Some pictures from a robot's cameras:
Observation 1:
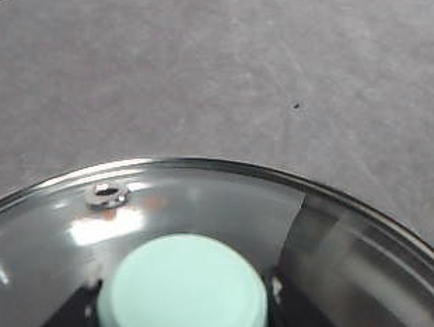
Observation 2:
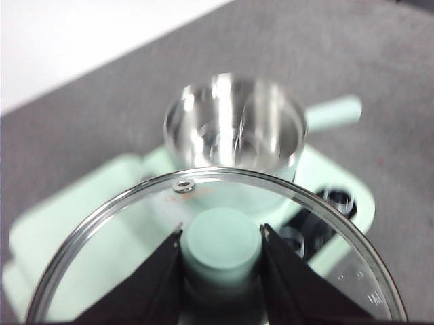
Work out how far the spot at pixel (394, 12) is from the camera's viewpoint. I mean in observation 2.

About 72.2 cm.

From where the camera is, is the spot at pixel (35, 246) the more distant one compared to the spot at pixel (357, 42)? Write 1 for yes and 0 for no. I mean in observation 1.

0

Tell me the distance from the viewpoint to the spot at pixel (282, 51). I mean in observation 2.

Close to 64.5 cm.

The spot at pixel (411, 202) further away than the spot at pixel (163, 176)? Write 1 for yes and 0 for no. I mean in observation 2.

1

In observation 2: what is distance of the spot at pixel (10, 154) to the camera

Its depth is about 50.7 cm.

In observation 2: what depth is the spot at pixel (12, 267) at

The spot at pixel (12, 267) sits about 31.5 cm away.

